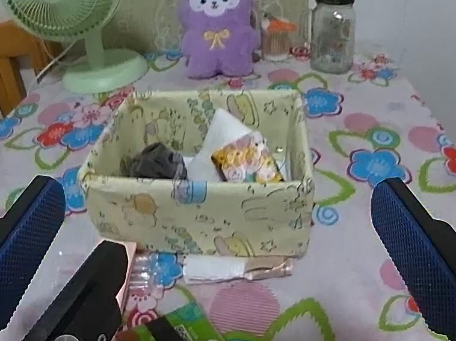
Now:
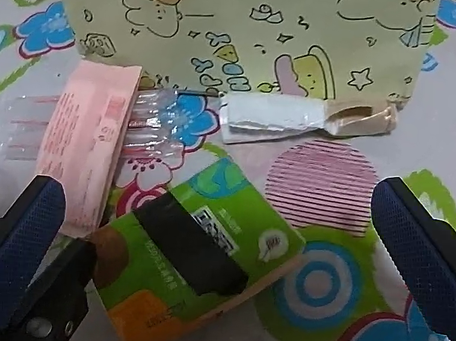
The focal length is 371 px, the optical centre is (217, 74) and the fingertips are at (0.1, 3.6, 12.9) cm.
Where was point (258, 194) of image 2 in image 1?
[206, 319]
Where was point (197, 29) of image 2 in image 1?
[166, 225]
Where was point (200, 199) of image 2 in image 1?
[179, 320]
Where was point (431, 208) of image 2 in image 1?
[310, 321]
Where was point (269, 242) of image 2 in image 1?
out of view
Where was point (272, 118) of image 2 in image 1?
[212, 273]
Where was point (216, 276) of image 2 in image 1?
out of view
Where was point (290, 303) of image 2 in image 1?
out of view
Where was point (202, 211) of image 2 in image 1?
[180, 326]
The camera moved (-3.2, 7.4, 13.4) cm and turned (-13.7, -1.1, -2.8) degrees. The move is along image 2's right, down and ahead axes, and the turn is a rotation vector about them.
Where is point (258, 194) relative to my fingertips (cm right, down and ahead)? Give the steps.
Same point in image 1: (206, 319)
Lens distortion: too large to triangulate
Estimated depth ~ 13.3 cm
Right of the camera ~ 1.5 cm
Down from the camera ~ 4.5 cm
Offset = (right, down, depth) - fingertips = (1.5, 4.5, 13.3) - (0.1, 3.6, 12.9) = (1.4, 0.9, 0.4) cm
Between the fingers? yes
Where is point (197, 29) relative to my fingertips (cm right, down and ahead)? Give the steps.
Same point in image 1: (166, 225)
Lens distortion: too large to triangulate
Estimated depth ~ 18.1 cm
Right of the camera = (x - centre x) * depth / focal length = (197 - 217) * 18.1 / 371 = -1.0 cm
Down from the camera = (y - centre y) * depth / focal length = (29 - 74) * 18.1 / 371 = -2.2 cm
Offset = (right, down, depth) - fingertips = (-1.0, -2.2, 18.1) - (0.1, 3.6, 12.9) = (-1.1, -5.8, 5.2) cm
Between the fingers? no
